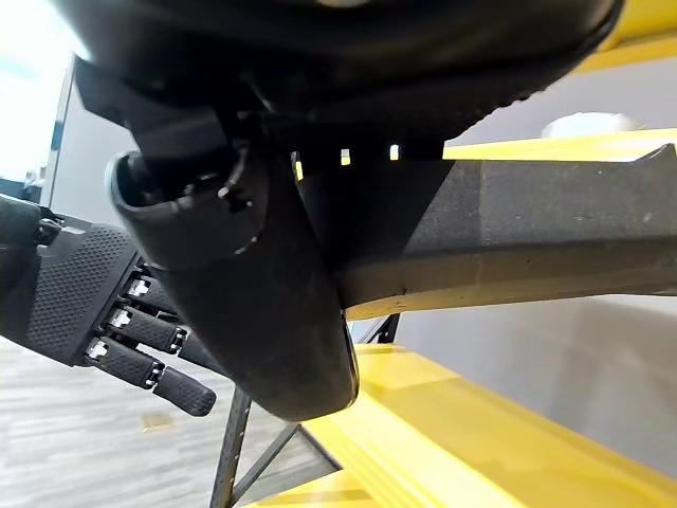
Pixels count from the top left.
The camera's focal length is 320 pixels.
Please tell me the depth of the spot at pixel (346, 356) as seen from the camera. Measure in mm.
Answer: ~95 mm
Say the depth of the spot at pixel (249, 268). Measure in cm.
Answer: ~6.5 cm
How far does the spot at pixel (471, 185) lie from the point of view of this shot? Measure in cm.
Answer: ~8.5 cm
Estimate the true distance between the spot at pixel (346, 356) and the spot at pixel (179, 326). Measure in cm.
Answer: ~14.5 cm
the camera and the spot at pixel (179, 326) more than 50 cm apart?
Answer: no
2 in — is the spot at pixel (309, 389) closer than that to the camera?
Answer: no
